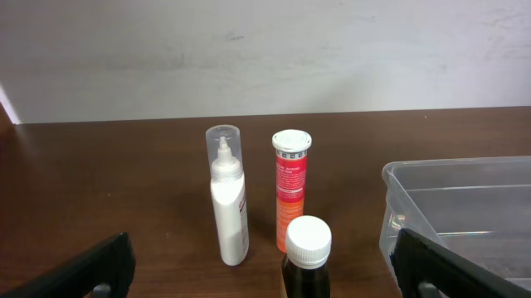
Plotting raw top-origin pixel (x, y) centers on a standard y-up chart, which point sits nearer the chart's bottom, the dark bottle near (309, 235) or the white bottle near (227, 182)?
the white bottle
To start with the rightmost of the two items in the image, which should the arm pick up, the dark bottle near (309, 235) or the white bottle near (227, 182)?
the dark bottle
Looking at the front of a transparency of this image, is the dark bottle near (309, 235) on the right or left of the white bottle near (227, 182)?
right
